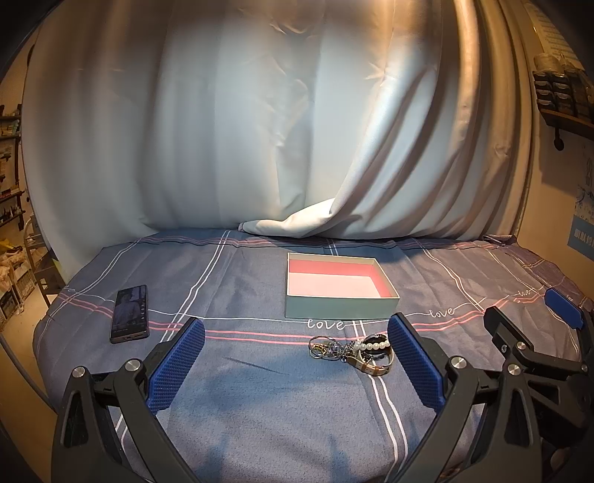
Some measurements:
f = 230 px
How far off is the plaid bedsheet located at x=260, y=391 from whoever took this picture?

243mm.

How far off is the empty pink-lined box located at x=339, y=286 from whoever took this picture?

480mm.

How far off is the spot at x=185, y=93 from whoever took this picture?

381mm.

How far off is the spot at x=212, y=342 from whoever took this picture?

312mm.

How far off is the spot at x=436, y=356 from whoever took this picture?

69mm.

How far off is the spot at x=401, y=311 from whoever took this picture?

405mm.

